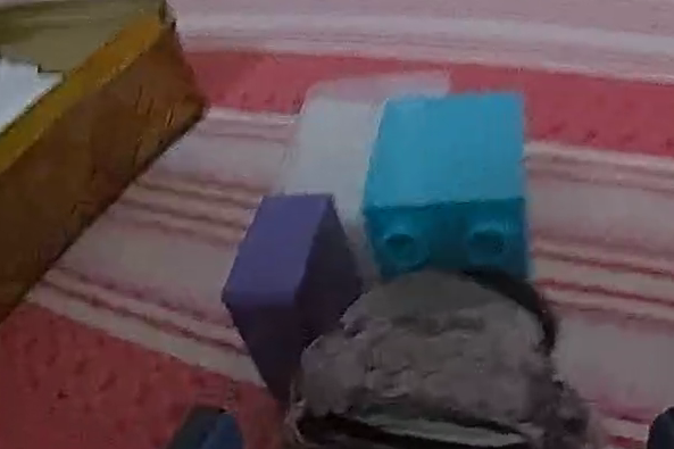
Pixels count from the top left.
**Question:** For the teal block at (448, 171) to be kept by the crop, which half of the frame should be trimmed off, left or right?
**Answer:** left

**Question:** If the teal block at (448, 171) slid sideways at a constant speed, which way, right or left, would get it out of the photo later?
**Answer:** left

